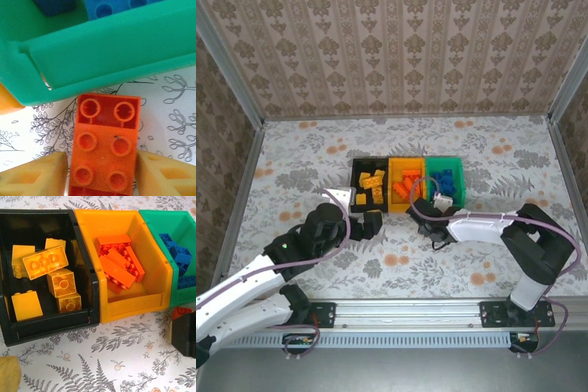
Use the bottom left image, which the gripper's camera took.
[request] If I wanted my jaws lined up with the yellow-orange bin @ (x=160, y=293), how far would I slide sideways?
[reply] Right: 7.0 cm.
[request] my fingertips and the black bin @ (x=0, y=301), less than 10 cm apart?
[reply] No.
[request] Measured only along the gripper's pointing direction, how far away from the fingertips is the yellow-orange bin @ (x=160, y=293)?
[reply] 22.3 cm.
